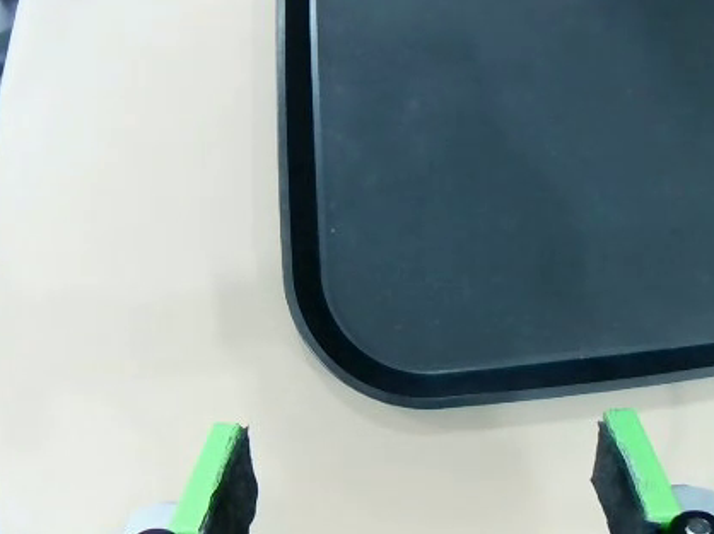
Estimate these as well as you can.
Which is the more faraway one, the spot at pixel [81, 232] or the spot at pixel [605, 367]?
the spot at pixel [81, 232]
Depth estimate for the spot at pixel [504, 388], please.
9.5 in
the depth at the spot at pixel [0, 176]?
11.4 in
